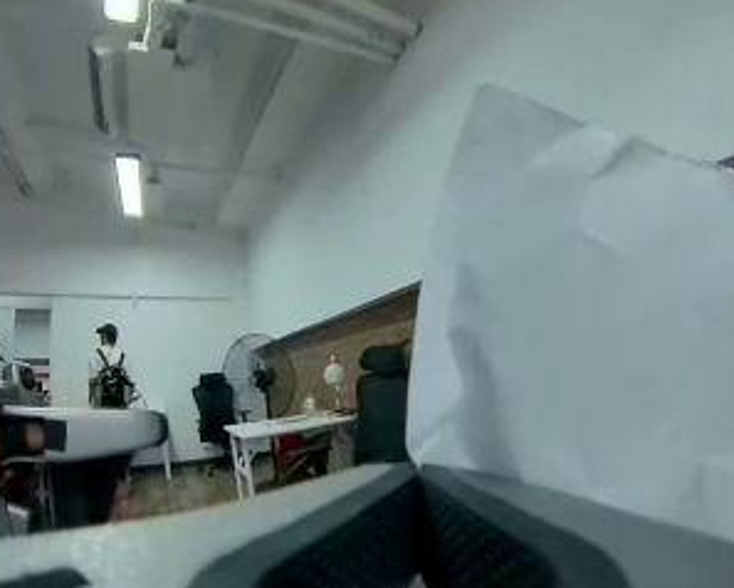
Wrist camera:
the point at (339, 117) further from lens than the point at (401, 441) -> yes
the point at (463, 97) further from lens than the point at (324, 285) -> no
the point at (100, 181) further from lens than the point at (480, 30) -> yes
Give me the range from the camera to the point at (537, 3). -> 1.13m
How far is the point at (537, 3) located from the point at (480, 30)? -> 0.32m
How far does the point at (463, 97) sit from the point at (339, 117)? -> 1.36m
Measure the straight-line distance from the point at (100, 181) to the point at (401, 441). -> 4.59m
